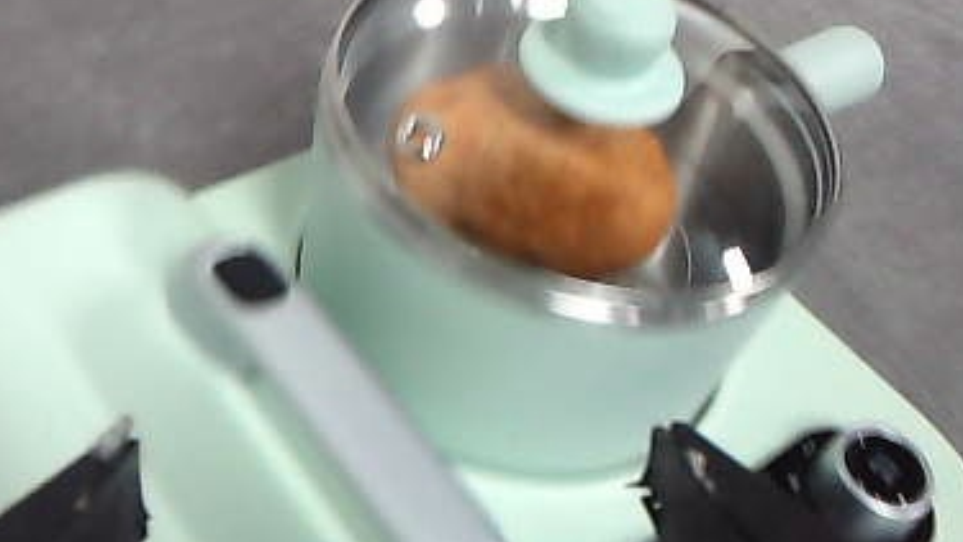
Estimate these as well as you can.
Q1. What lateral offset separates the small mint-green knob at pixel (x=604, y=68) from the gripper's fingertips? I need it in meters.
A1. Right: 0.057 m.

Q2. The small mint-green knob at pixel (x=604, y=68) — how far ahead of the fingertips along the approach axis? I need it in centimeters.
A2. Approx. 21.3 cm.

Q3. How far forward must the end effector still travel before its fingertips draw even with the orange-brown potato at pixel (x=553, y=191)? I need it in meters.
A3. Approx. 0.224 m.

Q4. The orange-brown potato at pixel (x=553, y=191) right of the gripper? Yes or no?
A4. Yes.

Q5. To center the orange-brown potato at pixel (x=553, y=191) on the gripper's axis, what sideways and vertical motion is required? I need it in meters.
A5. Right: 0.045 m / down: 0.053 m.

